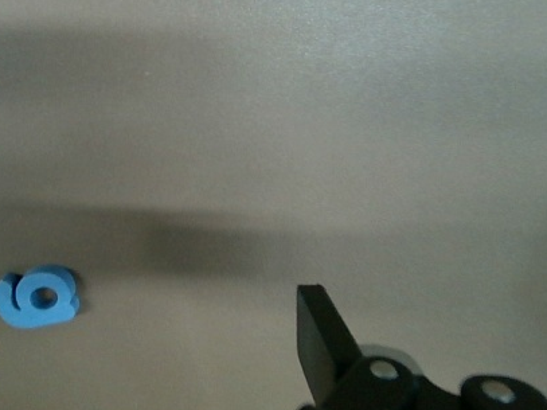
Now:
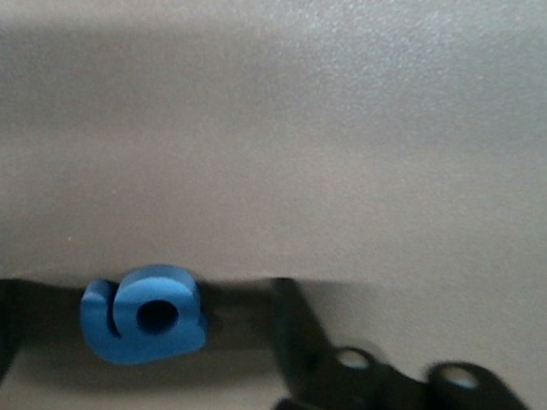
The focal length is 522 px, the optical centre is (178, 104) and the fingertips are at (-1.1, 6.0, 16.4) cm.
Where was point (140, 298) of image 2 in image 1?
[33, 286]
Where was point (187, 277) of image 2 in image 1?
[66, 273]
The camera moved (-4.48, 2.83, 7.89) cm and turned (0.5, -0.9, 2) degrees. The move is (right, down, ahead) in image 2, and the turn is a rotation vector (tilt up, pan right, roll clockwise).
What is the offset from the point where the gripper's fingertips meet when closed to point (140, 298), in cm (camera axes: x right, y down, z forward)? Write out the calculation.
Same point in image 1: (33, 286)
Lens distortion: small
Without the rotation = (33, 286) rotated by (-0.5, 0.9, -2) degrees = (48, 295)
Disparity in x = 48 - 140 = -92 px
Pixels from centre = 48 - 178 = -130 px
Depth = (focal length * move right - pixels from centre * move ahead) / disparity = (522 * (-4.48) - (-130) * 7.89) / (-92) = (-2338.56 - (-1025.7)) / (-92) = -1312.86 / (-92) = 14.3 cm
Right of the camera = (x - centre x) * depth / focal length = (140 - 178) * 14.3 / 522 = -1.0 cm
Down from the camera = (y - centre y) * depth / focal length = (298 - 104) * 14.3 / 522 = 5.3 cm
Offset = (right, down, depth) - fingertips = (-1.0, 5.3, 14.3) - (-1.1, 6.0, 16.4) = (0.1, -0.7, -2.1) cm
Between the fingers? yes
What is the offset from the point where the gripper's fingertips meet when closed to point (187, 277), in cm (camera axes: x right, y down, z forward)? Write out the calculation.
Same point in image 1: (66, 273)
Lens distortion: small
Without the rotation = (66, 273) rotated by (-0.5, 0.9, -2) degrees = (80, 281)
Disparity in x = 80 - 187 = -107 px
Pixels from centre = 80 - 178 = -98 px
Depth = (focal length * move right - pixels from centre * move ahead) / disparity = (522 * (-4.48) - (-98) * 7.89) / (-107) = (-2338.56 - (-773.22)) / (-107) = -1565.34 / (-107) = 14.6 cm
Right of the camera = (x - centre x) * depth / focal length = (187 - 178) * 14.6 / 522 = 0.3 cm
Down from the camera = (y - centre y) * depth / focal length = (277 - 104) * 14.6 / 522 = 4.8 cm
Offset = (right, down, depth) - fingertips = (0.3, 4.8, 14.6) - (-1.1, 6.0, 16.4) = (1.4, -1.2, -1.8) cm
Between the fingers? maybe
